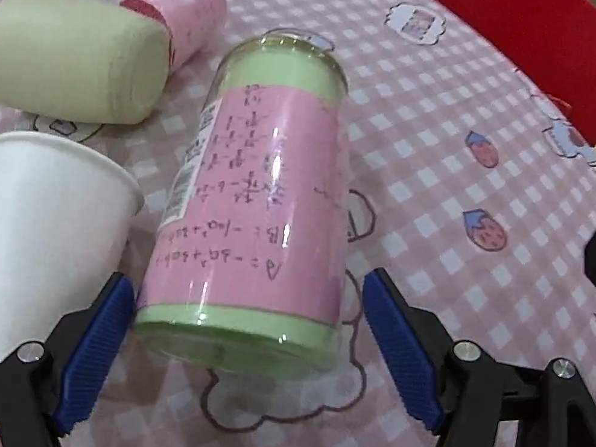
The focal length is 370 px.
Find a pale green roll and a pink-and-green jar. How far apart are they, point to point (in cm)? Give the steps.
Pale green roll: at (69, 69), depth ≈ 16.6 cm
Pink-and-green jar: at (256, 198), depth ≈ 10.7 cm
Offset in the image plane ≈ 11.0 cm
Depth offset = 16.6 - 10.7 = 5.9 cm
Total distance = √(offset in the image plane² + depth offset²) = √(11.0² + 5.9²) = 12.5 cm
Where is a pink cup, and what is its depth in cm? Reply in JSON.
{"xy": [183, 11], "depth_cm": 21.1}
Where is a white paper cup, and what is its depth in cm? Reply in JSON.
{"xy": [35, 247], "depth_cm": 10.4}
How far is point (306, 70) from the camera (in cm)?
14.7
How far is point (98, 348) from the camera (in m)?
0.084
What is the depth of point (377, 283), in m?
0.102
